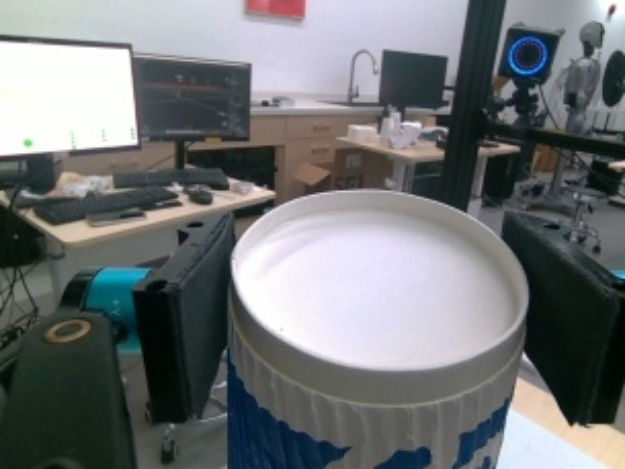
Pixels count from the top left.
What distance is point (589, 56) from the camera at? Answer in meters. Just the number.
3.71

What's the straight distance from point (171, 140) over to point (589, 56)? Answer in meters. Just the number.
3.69

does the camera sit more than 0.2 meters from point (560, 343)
nope

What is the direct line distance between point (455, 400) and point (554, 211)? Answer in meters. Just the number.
4.55

